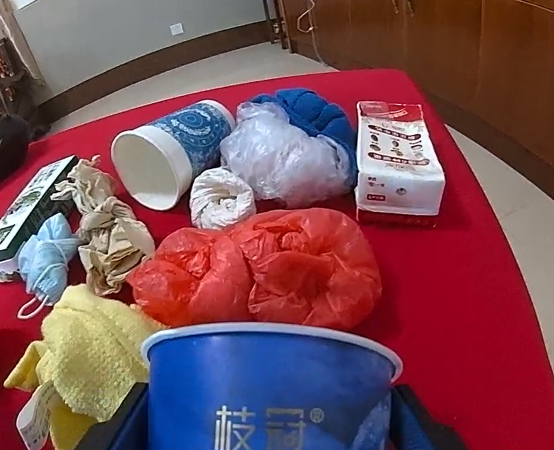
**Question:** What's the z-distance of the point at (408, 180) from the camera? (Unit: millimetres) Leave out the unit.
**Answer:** 193

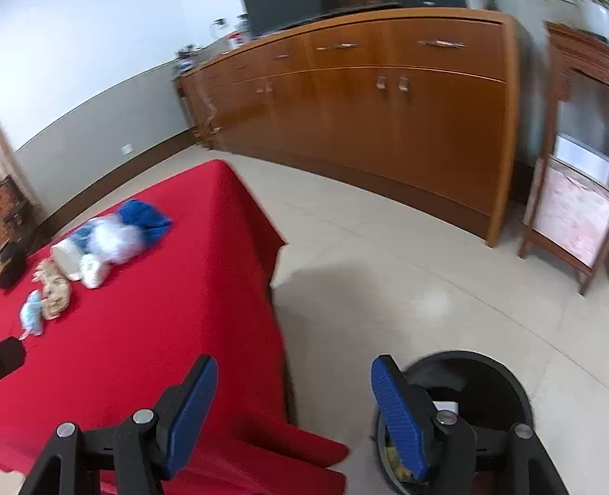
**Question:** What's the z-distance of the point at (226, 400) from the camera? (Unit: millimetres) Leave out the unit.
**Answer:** 171

